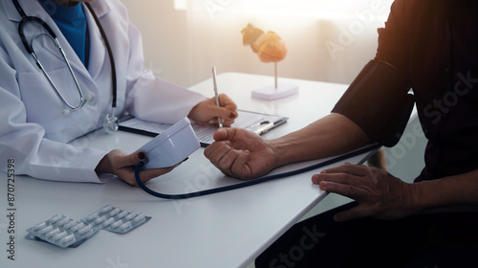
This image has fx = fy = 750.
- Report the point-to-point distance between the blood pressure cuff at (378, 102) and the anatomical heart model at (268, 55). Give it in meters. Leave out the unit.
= 0.39
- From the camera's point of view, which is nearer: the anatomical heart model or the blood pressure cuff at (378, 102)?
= blood pressure cuff
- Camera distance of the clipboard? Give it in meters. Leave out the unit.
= 1.39
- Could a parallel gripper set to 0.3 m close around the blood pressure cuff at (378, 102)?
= Yes.
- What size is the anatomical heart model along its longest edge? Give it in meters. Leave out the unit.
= 0.17
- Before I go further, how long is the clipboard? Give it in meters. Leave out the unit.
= 0.32
